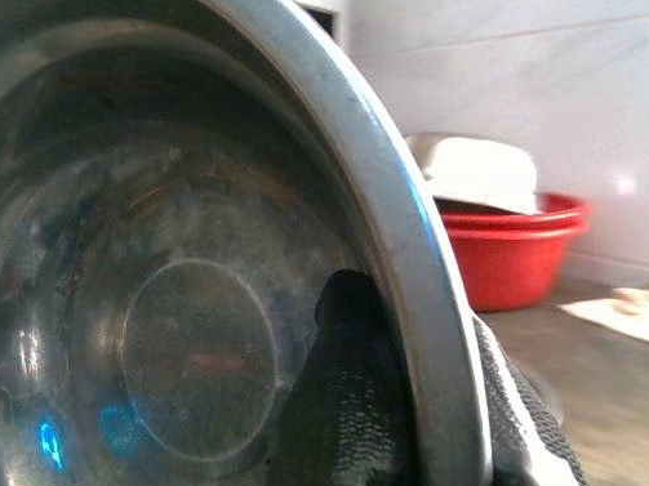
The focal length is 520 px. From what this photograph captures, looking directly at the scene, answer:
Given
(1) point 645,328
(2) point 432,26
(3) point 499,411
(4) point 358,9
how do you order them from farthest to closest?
(4) point 358,9 → (2) point 432,26 → (1) point 645,328 → (3) point 499,411

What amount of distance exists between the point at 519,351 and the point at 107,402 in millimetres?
383

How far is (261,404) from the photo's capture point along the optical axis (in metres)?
0.117

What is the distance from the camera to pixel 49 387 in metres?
0.137

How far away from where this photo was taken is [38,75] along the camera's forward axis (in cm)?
11.3

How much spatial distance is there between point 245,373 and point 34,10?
0.082 meters

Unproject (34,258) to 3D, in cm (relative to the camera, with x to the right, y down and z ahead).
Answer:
(-7.3, 0.4, 13.5)

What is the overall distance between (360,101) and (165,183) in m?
0.078

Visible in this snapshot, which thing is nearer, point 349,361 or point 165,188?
point 349,361

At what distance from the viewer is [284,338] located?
0.115 meters

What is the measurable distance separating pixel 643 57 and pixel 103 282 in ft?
2.256

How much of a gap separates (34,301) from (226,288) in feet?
0.177

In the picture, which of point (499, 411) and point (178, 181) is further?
point (178, 181)

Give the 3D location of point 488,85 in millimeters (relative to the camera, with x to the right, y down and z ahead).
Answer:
(249, -239, 788)

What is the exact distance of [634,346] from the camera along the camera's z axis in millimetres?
457

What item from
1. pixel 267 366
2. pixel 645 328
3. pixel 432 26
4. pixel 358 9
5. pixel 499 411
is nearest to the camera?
pixel 499 411

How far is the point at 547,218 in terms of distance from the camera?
0.509 metres

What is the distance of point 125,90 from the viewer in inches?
4.50

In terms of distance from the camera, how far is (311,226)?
10.7 cm

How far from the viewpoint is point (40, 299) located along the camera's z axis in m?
0.137

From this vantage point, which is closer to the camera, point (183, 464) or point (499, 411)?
point (499, 411)

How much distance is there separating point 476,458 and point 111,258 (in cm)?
10.7

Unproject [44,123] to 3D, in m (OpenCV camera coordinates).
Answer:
(-0.064, -0.027, 0.123)
